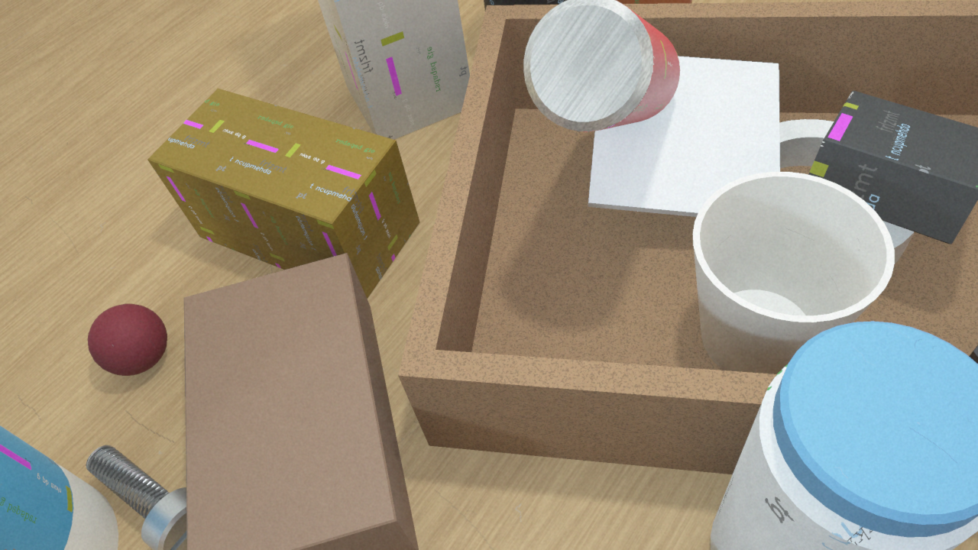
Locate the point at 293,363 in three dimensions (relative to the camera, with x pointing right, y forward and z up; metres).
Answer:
(-0.093, 0.355, -0.042)

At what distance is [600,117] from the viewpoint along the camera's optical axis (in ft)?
0.988

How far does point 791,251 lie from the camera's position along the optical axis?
378 millimetres

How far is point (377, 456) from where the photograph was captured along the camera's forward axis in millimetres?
322

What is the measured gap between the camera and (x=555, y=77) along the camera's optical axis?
0.995ft

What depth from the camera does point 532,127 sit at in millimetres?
502

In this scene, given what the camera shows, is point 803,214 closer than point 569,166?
Yes

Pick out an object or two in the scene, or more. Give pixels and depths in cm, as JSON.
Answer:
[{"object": "ball", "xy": [127, 339], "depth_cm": 39.7}, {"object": "box", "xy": [903, 164], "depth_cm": 34.4}]

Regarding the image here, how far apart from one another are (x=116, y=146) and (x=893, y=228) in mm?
510

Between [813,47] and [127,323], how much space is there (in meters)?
0.418

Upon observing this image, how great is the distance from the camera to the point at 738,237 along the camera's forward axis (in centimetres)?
37.5

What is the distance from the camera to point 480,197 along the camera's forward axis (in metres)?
0.408

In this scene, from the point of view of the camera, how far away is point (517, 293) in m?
0.424

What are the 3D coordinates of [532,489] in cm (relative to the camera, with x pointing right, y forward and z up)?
(2.1, 36.0, -10.3)

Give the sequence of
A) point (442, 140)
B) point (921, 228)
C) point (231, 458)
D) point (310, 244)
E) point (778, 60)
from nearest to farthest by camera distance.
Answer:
1. point (231, 458)
2. point (921, 228)
3. point (310, 244)
4. point (778, 60)
5. point (442, 140)

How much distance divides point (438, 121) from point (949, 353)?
367mm

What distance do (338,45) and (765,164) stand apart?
0.279 metres

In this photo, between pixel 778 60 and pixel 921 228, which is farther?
pixel 778 60
